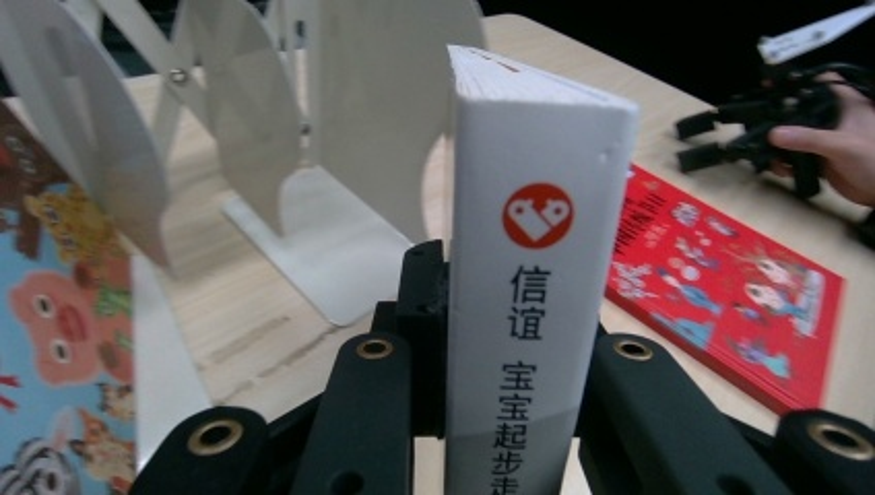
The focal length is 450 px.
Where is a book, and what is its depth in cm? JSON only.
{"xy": [541, 133], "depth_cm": 4.5}
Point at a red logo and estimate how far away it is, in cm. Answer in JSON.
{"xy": [539, 211], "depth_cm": 4.8}
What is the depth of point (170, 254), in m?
0.28
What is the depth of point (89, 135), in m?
0.21
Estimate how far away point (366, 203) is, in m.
0.34
